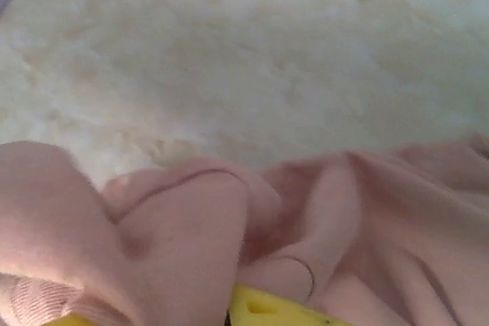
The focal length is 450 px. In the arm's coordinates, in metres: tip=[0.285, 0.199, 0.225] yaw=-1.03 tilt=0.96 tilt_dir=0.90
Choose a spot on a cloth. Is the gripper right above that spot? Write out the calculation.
Cloth: at (424, 245)
Going straight down, the gripper lands at: (195, 306)
Gap right in the image ≈ 0.046 m
Gap up in the image ≈ 0.034 m
Image right, in the arm's axes = (cos(yaw), sin(yaw)) = (cos(-1.03), sin(-1.03)) = (0.515, -0.857)
Image up, in the arm's axes = (-sin(yaw), cos(yaw)) = (0.857, 0.515)
Move = gap right * image right + gap up * image up = 0.046 * (0.515, -0.857) + 0.034 * (0.857, 0.515) = (0.053, -0.022) m
Goal = tip + move = (0.285, 0.199) + (0.053, -0.022) = (0.338, 0.177) m
Distance to move = sqrt(0.053^2 + (-0.022)^2) = 0.057 m
Lined up (within 0.02 m)? 0.057 >= 0.02, so no
